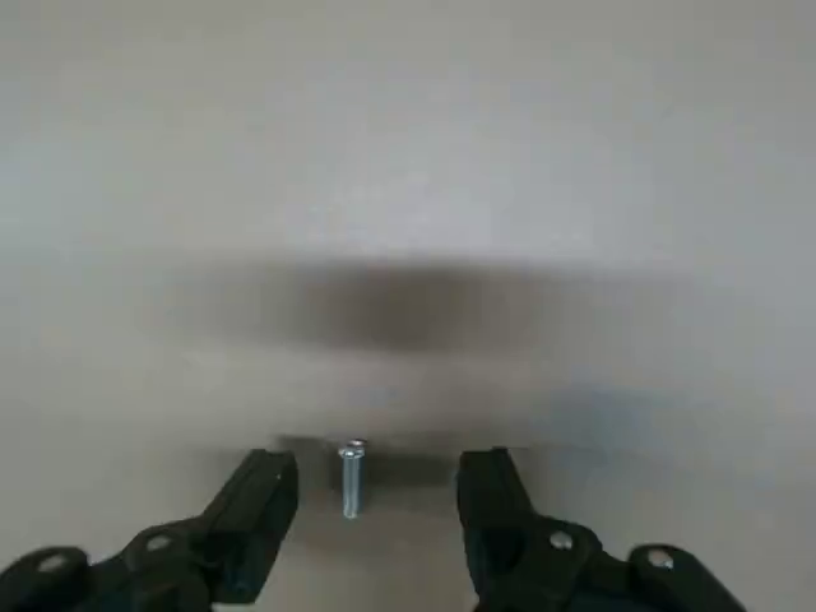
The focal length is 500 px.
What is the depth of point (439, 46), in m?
0.156
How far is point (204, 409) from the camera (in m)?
0.173
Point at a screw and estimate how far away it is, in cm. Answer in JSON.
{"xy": [352, 451], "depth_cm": 17.1}
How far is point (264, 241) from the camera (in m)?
0.166
